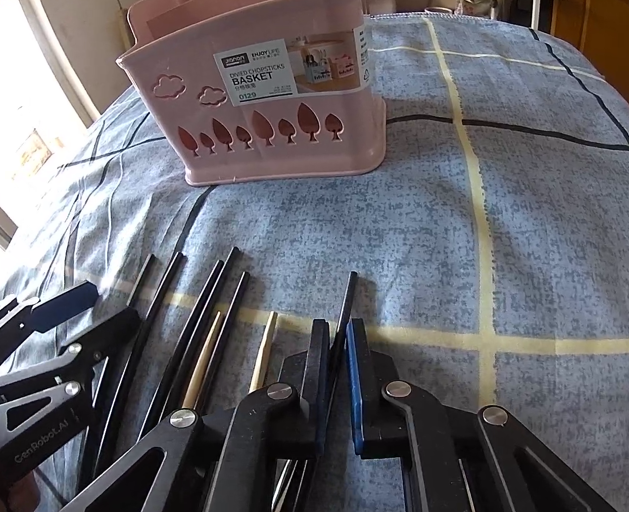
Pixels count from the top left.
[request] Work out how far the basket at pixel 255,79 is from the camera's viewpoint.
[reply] 13.9 centimeters
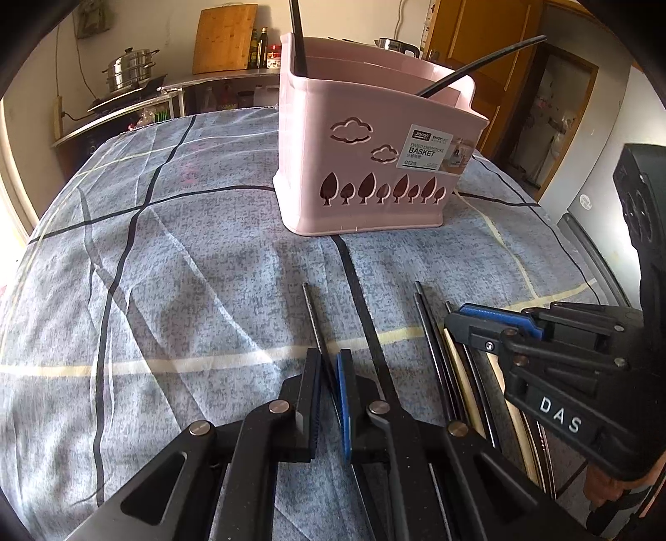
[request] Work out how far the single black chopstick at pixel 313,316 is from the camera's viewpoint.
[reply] 13.8 centimeters
